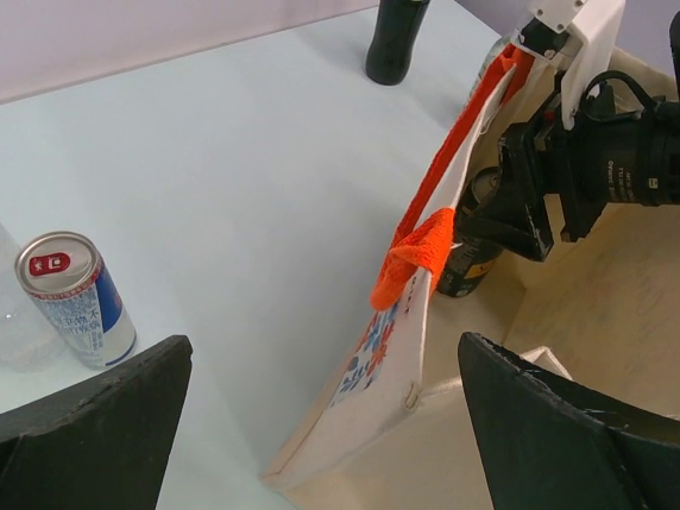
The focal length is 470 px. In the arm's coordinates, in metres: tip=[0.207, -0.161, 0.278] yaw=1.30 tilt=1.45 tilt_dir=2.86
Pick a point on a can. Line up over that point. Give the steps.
Can: pixel (61, 270)
Going straight down, the gripper lands at: (286, 480)
Error right in the picture ≈ -0.159 m
Error up in the picture ≈ 0.109 m
Picture right, in the arm's axes = (cos(yaw), sin(yaw)) = (cos(1.30), sin(1.30)) = (0.267, 0.964)
Picture up, in the arm's axes = (-sin(yaw), cos(yaw)) = (-0.964, 0.267)
Move = error right × picture right + error up × picture up = -0.159 × (0.267, 0.964) + 0.109 × (-0.964, 0.267) = (-0.148, -0.124) m
Goal = tip + move = (0.207, -0.161) + (-0.148, -0.124) = (0.059, -0.285) m
Distance to move = √((-0.148)² + (-0.124)²) = 0.193 m
Already lined up (within 0.02 m)? 0.193 ≥ 0.02, so no
